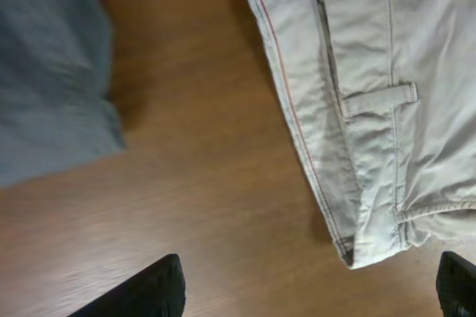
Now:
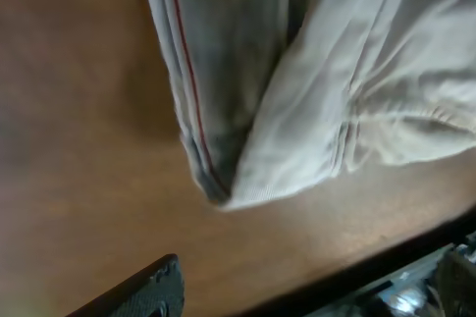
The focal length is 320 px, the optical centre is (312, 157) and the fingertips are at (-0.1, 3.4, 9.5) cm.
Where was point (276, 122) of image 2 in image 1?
[361, 229]
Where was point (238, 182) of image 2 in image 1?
[354, 255]
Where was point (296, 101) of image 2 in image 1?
[366, 221]
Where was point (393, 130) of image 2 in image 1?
[433, 220]
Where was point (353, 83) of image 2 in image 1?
[397, 206]
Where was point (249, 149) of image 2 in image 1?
[355, 241]
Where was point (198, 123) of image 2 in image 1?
[338, 234]
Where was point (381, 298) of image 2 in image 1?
out of view
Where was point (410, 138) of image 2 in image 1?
[452, 223]
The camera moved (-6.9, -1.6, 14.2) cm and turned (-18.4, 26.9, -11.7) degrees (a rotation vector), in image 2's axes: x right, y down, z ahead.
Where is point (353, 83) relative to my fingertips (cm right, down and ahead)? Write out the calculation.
Same point in image 1: (397, 206)
Lens distortion: small
Corrected for the turn = (397, 206) rotated by (18.4, -26.9, 11.7) degrees = (243, 102)
Shift in x = 243 - 353 = -110 px
Pixels from centre = 243 - 312 = -69 px
Depth = (focal length · move right - pixels from centre · move ahead) / shift = (320 · (-6.9) - (-69) · 14.2) / (-110) = (-2208 - (-979.8)) / (-110) = -1228.2 / (-110) = 11.2 cm
Right of the camera = (x - centre x) · depth / focal length = (353 - 312) · 11.2 / 320 = 1.4 cm
Down from the camera = (y - centre y) · depth / focal length = (83 - 157) · 11.2 / 320 = -2.6 cm
Offset = (right, down, depth) - fingertips = (1.4, -2.6, 11.2) - (-0.1, 3.4, 9.5) = (1.5, -6.0, 1.7) cm
Between the fingers? no
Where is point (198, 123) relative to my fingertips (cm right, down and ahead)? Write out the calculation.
Same point in image 1: (338, 234)
Lens distortion: small, but the point shifts too little to triangulate reliably
Estimated depth ≈ 10.3 cm
Right of the camera = (x - centre x) · depth / focal length = (198 - 312) · 10.3 / 320 = -3.7 cm
Down from the camera = (y - centre y) · depth / focal length = (123 - 157) · 10.3 / 320 = -1.1 cm
Offset = (right, down, depth) - fingertips = (-3.7, -1.1, 10.3) - (-0.1, 3.4, 9.5) = (-3.6, -4.5, 0.8) cm
Between the fingers? no
